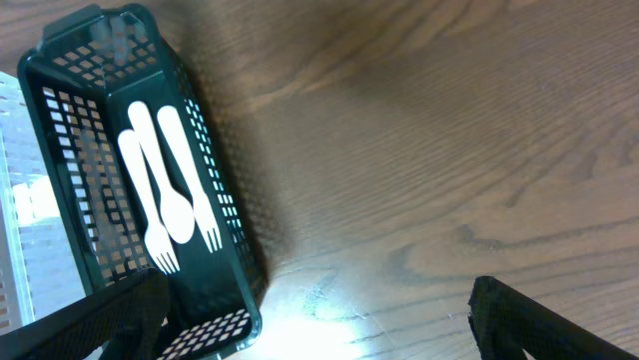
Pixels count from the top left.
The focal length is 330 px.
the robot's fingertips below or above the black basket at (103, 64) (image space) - below
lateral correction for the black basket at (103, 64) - left by 21 centimetres
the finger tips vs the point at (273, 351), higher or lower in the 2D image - higher
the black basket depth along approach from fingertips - 26 centimetres
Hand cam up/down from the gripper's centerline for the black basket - up
